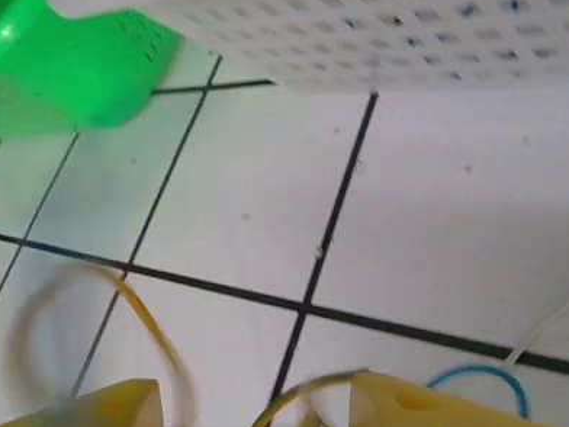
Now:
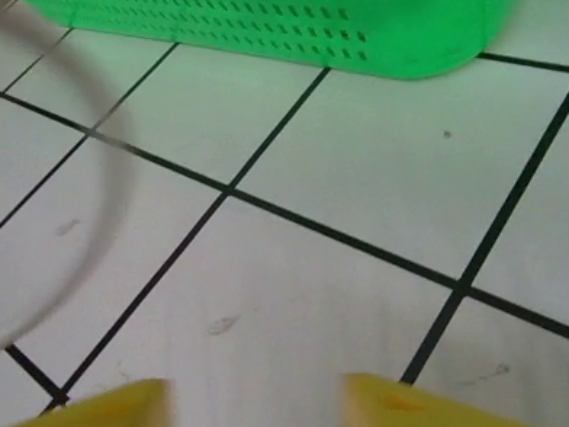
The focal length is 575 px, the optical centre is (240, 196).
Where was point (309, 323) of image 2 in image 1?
[56, 318]
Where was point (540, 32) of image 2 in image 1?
[189, 64]
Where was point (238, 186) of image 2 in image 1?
[28, 238]
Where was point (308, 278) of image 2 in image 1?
[58, 289]
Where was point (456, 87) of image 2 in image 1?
[142, 123]
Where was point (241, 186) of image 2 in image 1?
[29, 237]
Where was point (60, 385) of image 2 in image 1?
out of view
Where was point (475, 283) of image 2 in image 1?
[135, 262]
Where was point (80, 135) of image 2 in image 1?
out of view
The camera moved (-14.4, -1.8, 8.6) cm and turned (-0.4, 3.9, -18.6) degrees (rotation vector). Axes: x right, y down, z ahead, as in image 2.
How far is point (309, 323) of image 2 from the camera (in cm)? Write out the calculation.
Same point in image 1: (56, 318)
Lens distortion: small
Corrected for the turn = (56, 318) rotated by (0.4, -3.9, 18.6) degrees = (-17, 244)
Shift in x = -17 - 309 = -326 px
Pixels from centre = -17 - 240 = -257 px
Depth = (focal length * move right - pixels from centre * move ahead) / shift = (575 * (-14.4) - (-257) * 8.6) / (-326) = (-8280 - (-2210.2)) / (-326) = -6069.8 / (-326) = 18.6 cm
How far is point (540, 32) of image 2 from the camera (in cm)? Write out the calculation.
Same point in image 1: (189, 64)
Lens distortion: small
Corrected for the turn = (189, 64) rotated by (0.4, -3.9, 18.6) degrees = (196, 43)
Shift in x = 196 - 540 = -344 px
Pixels from centre = 196 - 240 = -44 px
Depth = (focal length * move right - pixels from centre * move ahead) / shift = (575 * (-14.4) - (-44) * 8.6) / (-344) = (-8280 - (-378.4)) / (-344) = -7901.6 / (-344) = 23.0 cm
